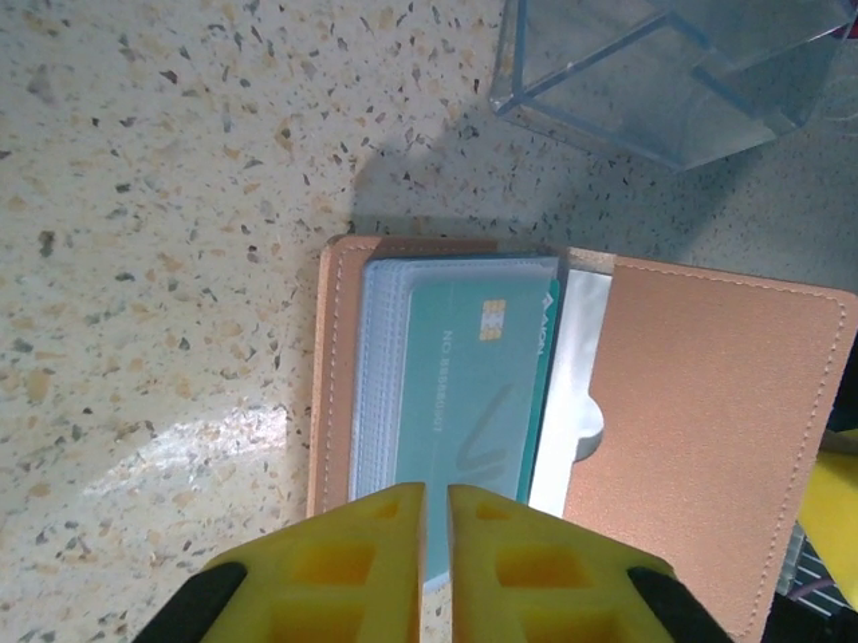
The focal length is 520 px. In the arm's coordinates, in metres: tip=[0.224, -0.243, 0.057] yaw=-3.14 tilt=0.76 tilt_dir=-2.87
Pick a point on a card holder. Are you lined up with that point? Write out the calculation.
Card holder: pixel (697, 414)
Where the gripper would land if lowered straight down: (306, 421)
Gap right in the image ≈ 0.092 m
Gap up in the image ≈ -0.008 m
Image right, in the arm's axes = (cos(yaw), sin(yaw)) = (cos(-3.14), sin(-3.14)) = (-1.000, -0.002)
Image up, in the arm's axes = (-sin(yaw), cos(yaw)) = (0.002, -1.000)
Move = gap right × image right + gap up × image up = 0.092 × (-1.000, -0.002) + (-0.008) × (0.002, -1.000) = (-0.092, 0.008) m
Goal = tip + move = (0.224, -0.243) + (-0.092, 0.008) = (0.132, -0.235) m
Distance to move = √((-0.092)² + 0.008²) = 0.092 m
Lined up (within 0.02 m)? 0.092 ≥ 0.02, so no
